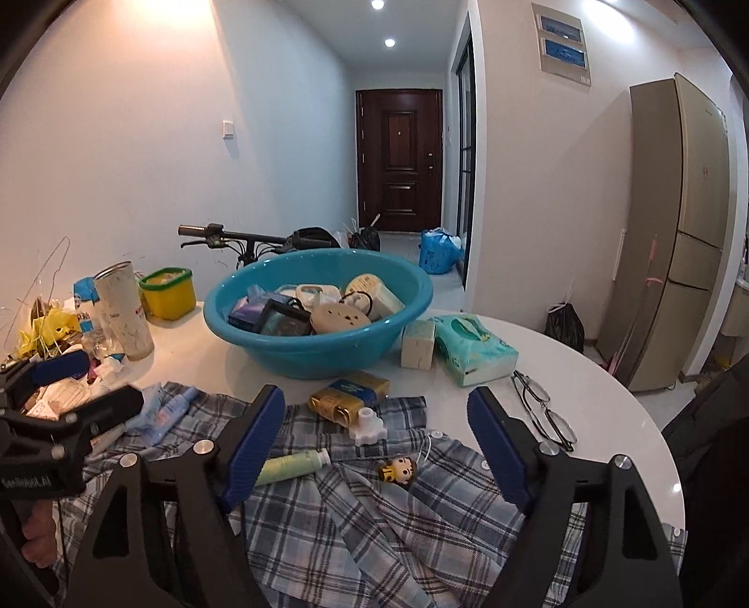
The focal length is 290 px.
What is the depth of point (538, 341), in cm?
44.2
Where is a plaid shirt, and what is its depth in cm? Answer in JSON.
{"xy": [375, 524], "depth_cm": 19.7}
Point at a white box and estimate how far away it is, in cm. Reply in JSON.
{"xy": [418, 346], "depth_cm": 37.7}
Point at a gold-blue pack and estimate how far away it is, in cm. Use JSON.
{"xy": [349, 395], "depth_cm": 29.9}
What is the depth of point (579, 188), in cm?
115.5
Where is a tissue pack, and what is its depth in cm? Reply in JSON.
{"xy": [473, 349], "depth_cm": 35.4}
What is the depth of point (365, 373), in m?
0.354
